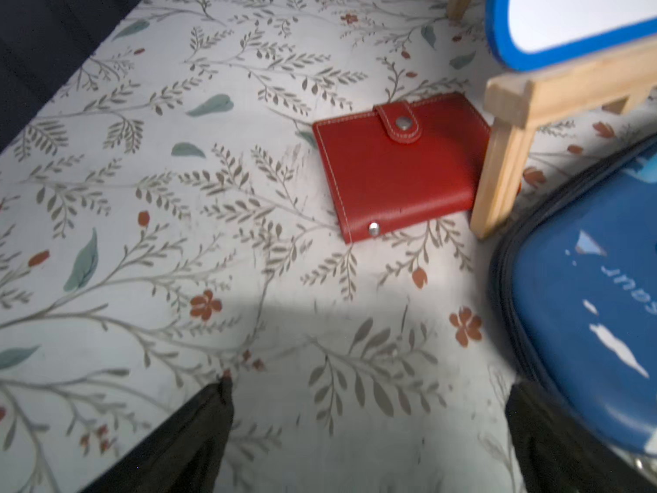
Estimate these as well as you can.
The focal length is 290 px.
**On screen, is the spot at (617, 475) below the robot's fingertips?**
yes

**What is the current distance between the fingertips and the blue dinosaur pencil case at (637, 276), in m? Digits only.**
0.112

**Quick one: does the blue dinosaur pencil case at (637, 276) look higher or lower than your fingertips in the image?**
higher

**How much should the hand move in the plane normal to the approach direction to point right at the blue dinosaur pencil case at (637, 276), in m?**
right 0.105 and up 0.022

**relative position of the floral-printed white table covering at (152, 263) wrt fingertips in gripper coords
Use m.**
left 0.104, up 0.010 and forward 0.060

